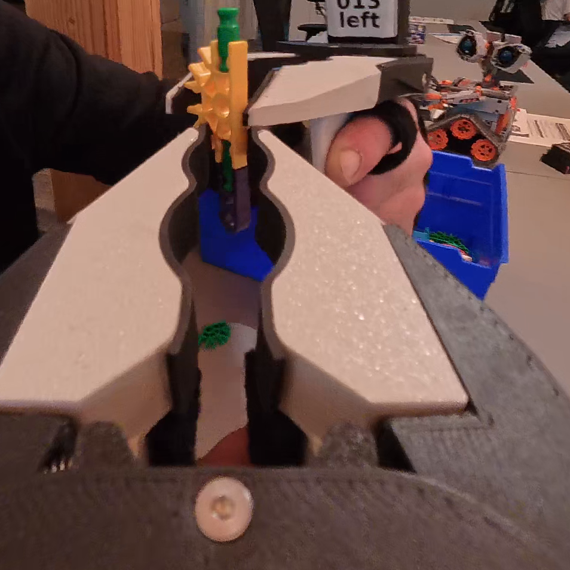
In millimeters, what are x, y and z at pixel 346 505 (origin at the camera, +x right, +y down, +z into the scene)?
(6, 22, 57)

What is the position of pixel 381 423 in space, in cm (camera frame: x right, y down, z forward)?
(1.2, 1.7, 7.0)

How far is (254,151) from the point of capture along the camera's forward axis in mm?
119

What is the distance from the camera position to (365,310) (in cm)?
8.1

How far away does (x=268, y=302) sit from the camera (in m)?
0.08

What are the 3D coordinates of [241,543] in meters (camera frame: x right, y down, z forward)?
(-0.005, 0.024, 0.054)

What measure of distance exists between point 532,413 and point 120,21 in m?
0.81

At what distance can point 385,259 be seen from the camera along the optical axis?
0.09m

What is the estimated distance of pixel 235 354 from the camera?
0.43m

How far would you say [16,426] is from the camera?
62mm

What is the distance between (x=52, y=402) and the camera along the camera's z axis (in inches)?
2.56

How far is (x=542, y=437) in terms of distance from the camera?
0.229 ft

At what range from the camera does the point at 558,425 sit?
0.234 feet
